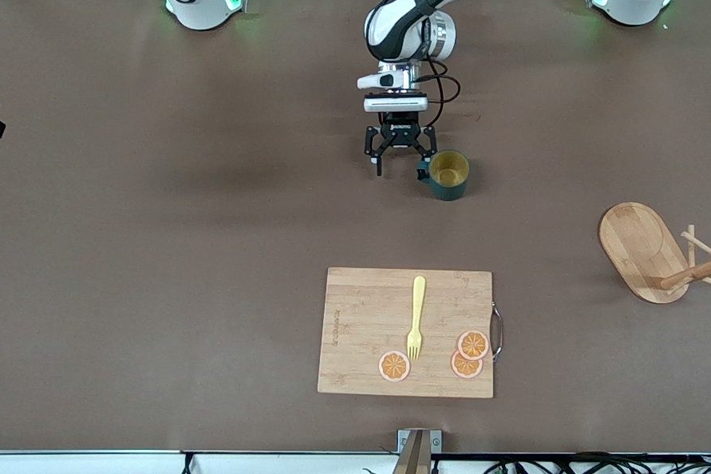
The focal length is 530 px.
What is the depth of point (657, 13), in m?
1.278
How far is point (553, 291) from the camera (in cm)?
105.4
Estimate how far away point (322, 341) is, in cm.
101.7
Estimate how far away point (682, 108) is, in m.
1.195
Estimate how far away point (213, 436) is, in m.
0.972
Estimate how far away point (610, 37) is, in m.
1.265
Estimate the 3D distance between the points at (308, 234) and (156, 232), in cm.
32.2
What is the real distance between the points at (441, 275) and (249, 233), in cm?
41.5
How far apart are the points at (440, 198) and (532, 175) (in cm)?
21.0
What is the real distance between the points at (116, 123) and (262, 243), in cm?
45.9
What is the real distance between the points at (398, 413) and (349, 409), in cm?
9.3
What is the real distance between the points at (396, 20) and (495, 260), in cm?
51.3
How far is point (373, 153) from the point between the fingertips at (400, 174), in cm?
7.1
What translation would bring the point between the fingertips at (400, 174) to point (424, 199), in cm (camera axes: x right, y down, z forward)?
4.9, 5.4, 3.1
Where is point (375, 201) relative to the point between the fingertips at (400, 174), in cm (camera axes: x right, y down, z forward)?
-5.6, 5.8, 3.0
